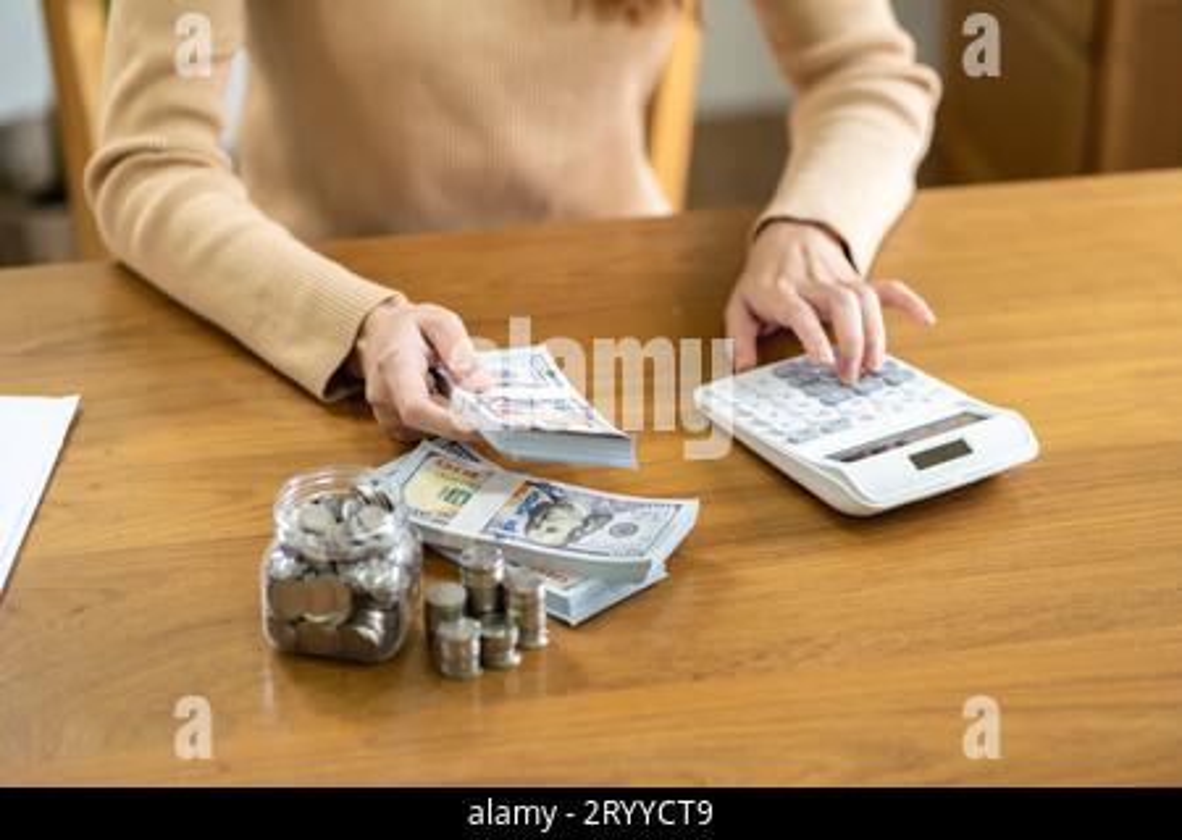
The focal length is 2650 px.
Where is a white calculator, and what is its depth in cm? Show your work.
Position in the image: (868, 431)
Edge pixels: (697, 405), (1036, 455)
Span in pixels = √((1036 - 697)² + (455 - 405)²) = 343 px
Actual span ≈ 16.6 cm
Distance = focal length · actual span / span in pixels = 2650 · 16.6 / 343 = 128.3 cm
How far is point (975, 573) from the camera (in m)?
1.20
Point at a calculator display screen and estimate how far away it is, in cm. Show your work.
Position in the image: (910, 439)
Edge pixels: (831, 458), (986, 418)
Span in pixels = √((986 - 831)² + (458 - 418)²) = 160 px
Actual span ≈ 7.7 cm
Distance = focal length · actual span / span in pixels = 2650 · 7.7 / 160 = 127.5 cm
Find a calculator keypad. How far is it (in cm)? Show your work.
Position in the image: (820, 400)
Edge pixels: (707, 397), (946, 389)
Span in pixels = √((946 - 707)² + (397 - 389)²) = 239 px
Actual span ≈ 12.0 cm
Distance = focal length · actual span / span in pixels = 2650 · 12.0 / 239 = 133.1 cm
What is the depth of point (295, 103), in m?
1.65
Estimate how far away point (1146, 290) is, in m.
1.47
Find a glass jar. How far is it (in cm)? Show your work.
Position in the image: (340, 568)
Edge pixels: (337, 468), (342, 657)
Span in pixels = √((342 - 337)² + (657 - 468)²) = 189 px
Actual span ≈ 8.1 cm
Distance = focal length · actual span / span in pixels = 2650 · 8.1 / 189 = 113.6 cm
